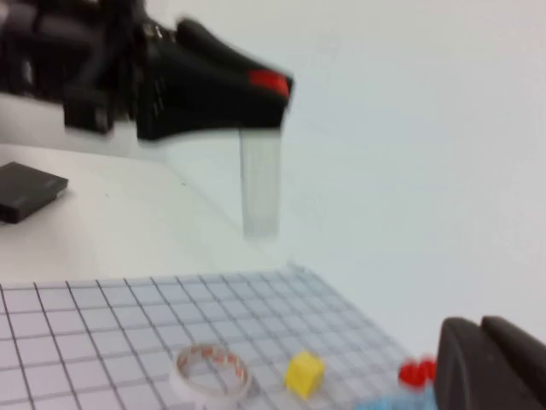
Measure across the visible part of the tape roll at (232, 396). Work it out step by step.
Physical span ~ 9.3 cm
Opposite edges: (170, 377), (251, 377)
Span in pixels = 251 - 170 = 81 px
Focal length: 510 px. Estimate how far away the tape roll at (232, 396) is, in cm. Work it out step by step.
Distance = focal length * physical span / span in pixels = 510 * 9.3 / 81 = 58.6 cm
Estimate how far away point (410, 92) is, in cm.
79.3
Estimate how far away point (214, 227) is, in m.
1.109
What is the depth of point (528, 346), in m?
0.097
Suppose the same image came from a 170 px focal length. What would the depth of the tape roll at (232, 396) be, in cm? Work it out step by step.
Distance = focal length * physical span / span in pixels = 170 * 9.3 / 81 = 19.5 cm
